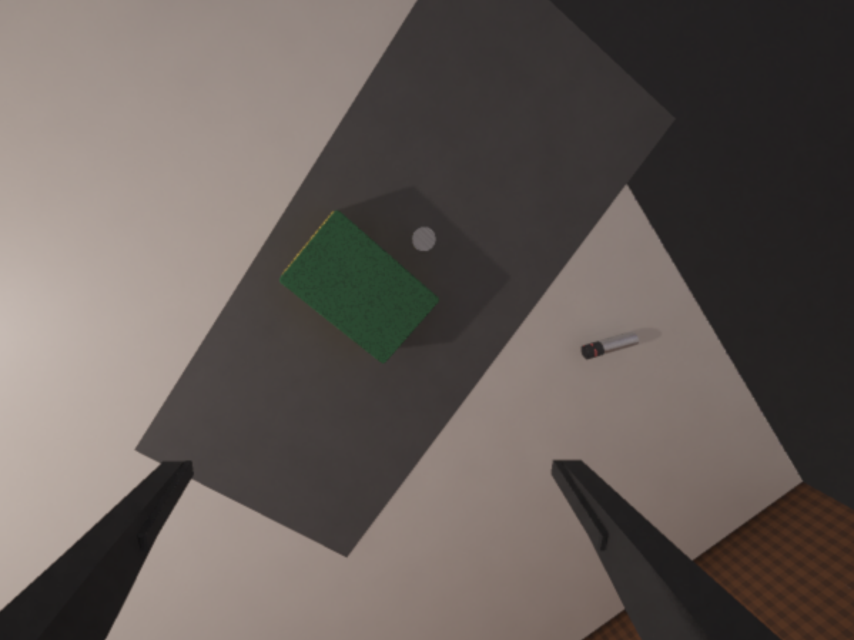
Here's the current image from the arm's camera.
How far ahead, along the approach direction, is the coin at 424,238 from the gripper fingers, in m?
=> 0.31 m
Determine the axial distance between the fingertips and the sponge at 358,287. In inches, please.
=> 10 in
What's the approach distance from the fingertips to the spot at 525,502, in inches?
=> 12 in
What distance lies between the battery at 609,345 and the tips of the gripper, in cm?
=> 39 cm
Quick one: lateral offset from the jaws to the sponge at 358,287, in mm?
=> Left by 10 mm
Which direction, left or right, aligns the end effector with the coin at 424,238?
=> Right
